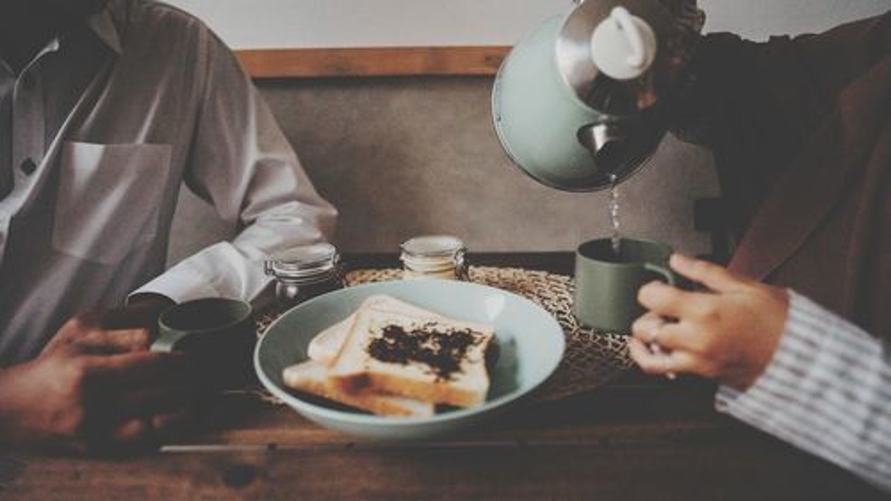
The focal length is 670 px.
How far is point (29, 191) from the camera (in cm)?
74.9
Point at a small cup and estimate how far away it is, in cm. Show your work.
Position in the image: (211, 336)
Endpoints: (159, 318), (252, 350)
Size in the image = √((252 − 159)² + (350 − 318)²) = 98 px
True size ≈ 7.5 cm
Depth = focal length × true size / size in the image = 670 × 7.5 / 98 = 51.3 cm
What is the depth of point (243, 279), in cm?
71.4
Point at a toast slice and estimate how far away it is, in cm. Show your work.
Position in the image: (416, 359)
Endpoints: (341, 352), (485, 364)
Size in the image = √((485 − 341)² + (364 − 352)²) = 144 px
True size ≈ 10.9 cm
Depth = focal length × true size / size in the image = 670 × 10.9 / 144 = 50.7 cm
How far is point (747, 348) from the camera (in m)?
0.45
